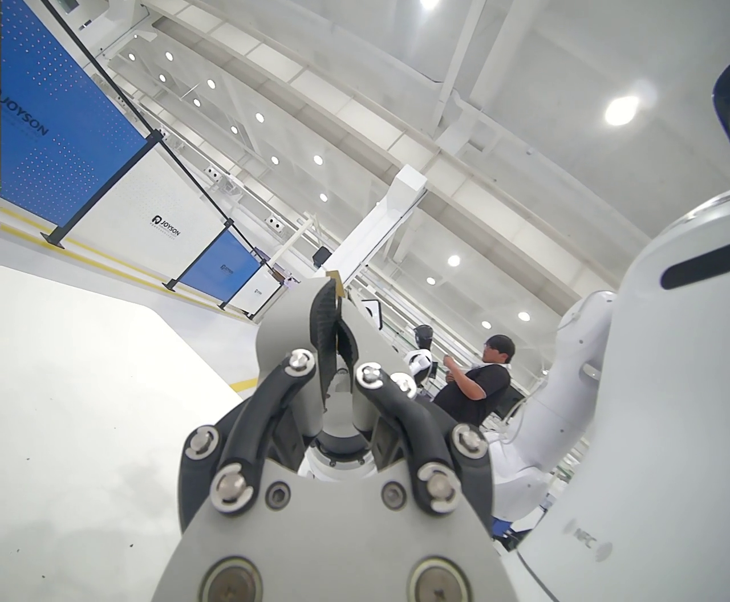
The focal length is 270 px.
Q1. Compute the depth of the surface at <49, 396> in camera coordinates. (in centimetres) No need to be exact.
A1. It's about 26cm away.

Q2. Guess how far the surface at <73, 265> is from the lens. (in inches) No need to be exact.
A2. 73in.

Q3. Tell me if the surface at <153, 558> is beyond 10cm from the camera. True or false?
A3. True

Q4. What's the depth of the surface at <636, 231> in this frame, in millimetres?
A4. Around 4358mm.

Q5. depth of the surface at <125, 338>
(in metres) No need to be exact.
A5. 0.47m from the camera.

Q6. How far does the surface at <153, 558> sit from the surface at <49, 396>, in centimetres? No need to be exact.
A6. I'd say 20cm.

